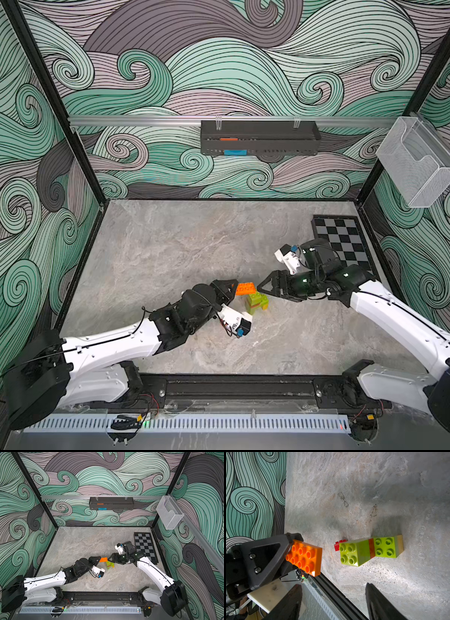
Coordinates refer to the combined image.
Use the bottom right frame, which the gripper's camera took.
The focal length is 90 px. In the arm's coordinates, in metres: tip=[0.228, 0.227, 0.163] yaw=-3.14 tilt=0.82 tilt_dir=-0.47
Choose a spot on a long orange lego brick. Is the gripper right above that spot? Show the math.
Long orange lego brick: at (305, 558)
Where the gripper would land: (383, 553)
Error right in the picture ~ -0.042 m
Error up in the picture ~ 0.020 m (as if seen from straight overhead; perspective puts the point's pixel below the landing spot)
Picture right, in the arm's axes = (cos(yaw), sin(yaw)) = (cos(-3.14), sin(-3.14)) = (-1.000, -0.002)
Picture up, in the arm's axes = (-sin(yaw), cos(yaw)) = (0.002, -1.000)
Move = error right * picture right + error up * picture up = -0.042 * (-1.000, -0.002) + 0.020 * (0.002, -1.000) = (0.042, -0.020) m
New position = tip + move = (0.228, 0.227) + (0.042, -0.020) = (0.270, 0.207) m
Length of the move = sqrt(0.042**2 + (-0.020)**2) = 0.047 m
Lined up (within 0.02 m)? 0.047 >= 0.02, so no
